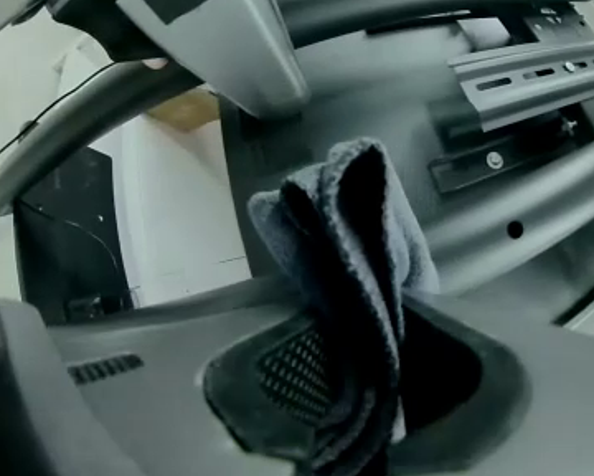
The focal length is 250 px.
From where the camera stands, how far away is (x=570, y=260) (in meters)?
0.19

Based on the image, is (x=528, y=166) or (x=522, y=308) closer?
(x=528, y=166)

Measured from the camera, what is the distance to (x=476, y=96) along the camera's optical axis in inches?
5.61

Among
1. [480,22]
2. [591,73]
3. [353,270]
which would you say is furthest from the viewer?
[480,22]

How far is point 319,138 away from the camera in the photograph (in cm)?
21.9

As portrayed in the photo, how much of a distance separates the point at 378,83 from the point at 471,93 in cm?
9.8

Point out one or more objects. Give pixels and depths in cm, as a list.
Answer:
- slotted bracket (565, 60): 11.1 cm

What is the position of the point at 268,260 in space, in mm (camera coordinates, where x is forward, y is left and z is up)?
(228, 25, -19)

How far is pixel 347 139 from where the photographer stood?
21.2 cm

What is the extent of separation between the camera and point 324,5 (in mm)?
135

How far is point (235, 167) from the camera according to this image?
0.23 meters

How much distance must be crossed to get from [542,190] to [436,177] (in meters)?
0.10

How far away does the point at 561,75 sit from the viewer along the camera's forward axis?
11.4cm

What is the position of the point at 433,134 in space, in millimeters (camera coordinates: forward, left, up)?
(195, -125, 94)

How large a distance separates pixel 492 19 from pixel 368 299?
38.5 cm

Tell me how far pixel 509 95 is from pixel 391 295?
20.0 centimetres

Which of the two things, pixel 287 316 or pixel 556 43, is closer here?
pixel 287 316

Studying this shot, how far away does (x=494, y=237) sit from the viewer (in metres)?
0.12
